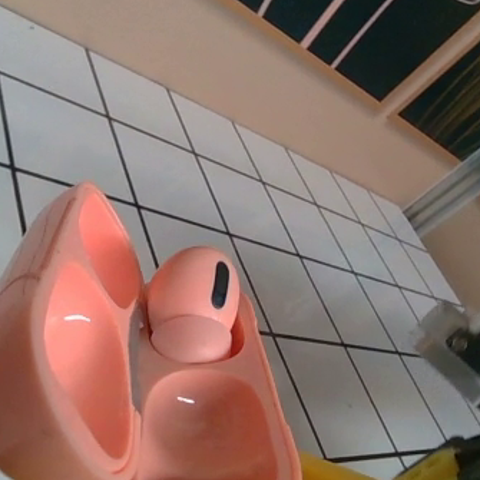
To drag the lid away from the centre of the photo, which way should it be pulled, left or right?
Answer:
left
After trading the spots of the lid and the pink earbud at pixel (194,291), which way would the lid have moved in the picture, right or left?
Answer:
right
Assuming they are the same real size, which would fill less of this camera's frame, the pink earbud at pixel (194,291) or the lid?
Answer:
the pink earbud
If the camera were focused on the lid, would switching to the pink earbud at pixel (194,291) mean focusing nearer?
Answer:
no
